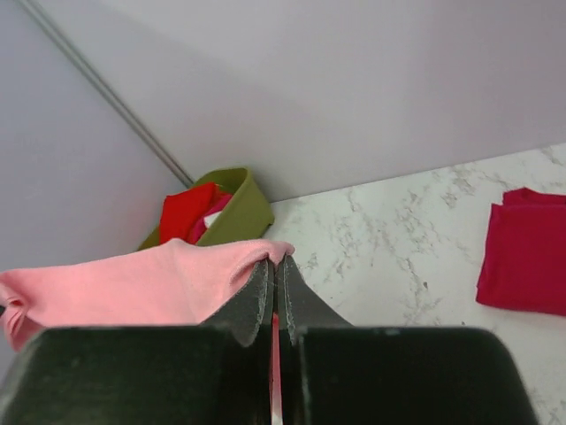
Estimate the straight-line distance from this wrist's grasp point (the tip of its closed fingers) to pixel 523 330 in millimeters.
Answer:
499

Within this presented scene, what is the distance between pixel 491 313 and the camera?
1.706 ft

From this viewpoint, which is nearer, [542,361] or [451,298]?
[542,361]

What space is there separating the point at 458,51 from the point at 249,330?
69.7 cm

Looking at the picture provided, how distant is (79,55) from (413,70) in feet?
2.721

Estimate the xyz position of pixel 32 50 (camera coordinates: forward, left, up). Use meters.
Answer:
(0.826, 0.601, 0.394)

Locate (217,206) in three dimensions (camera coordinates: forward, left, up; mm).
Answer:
(897, 166, 17)

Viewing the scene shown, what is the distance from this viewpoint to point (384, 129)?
774mm

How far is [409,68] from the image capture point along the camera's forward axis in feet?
2.153

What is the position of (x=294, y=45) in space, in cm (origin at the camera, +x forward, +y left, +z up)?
(69.6, -2.6, 33.9)

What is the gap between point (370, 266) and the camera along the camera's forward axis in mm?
707

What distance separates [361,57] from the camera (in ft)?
2.199

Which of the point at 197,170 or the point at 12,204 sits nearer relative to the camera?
the point at 12,204

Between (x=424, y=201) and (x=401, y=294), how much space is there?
234 mm

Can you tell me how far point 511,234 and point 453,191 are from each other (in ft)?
0.621

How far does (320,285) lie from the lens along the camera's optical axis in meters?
0.744

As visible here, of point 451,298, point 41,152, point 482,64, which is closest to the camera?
point 451,298

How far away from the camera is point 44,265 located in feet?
2.611

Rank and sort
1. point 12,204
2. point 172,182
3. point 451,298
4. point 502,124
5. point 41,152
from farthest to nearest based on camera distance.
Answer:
point 172,182, point 41,152, point 12,204, point 502,124, point 451,298

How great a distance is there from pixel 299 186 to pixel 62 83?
0.674 m

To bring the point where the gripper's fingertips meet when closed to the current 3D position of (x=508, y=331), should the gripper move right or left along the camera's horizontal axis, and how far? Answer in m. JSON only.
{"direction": "right", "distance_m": 0.328}

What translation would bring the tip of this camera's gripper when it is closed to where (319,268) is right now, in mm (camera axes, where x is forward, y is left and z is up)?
(633, -88, -104)

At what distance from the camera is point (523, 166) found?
2.218 feet

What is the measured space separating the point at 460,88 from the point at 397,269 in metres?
0.365

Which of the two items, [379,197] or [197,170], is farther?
[197,170]

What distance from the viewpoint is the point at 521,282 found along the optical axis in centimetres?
49.8

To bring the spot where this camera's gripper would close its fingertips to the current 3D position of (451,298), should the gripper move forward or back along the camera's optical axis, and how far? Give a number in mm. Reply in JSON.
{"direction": "forward", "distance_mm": 421}
